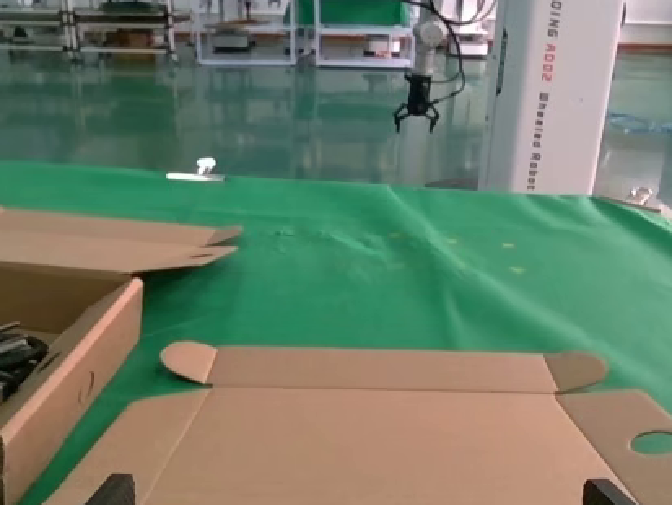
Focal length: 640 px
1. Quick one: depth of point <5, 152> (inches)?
104.5 in
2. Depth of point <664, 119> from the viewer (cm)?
352.0 cm
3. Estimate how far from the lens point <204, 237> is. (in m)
0.640 m
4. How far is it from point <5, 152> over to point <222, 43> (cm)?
206.9 cm
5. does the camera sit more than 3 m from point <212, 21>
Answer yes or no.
yes
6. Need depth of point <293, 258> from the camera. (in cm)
63.3 cm
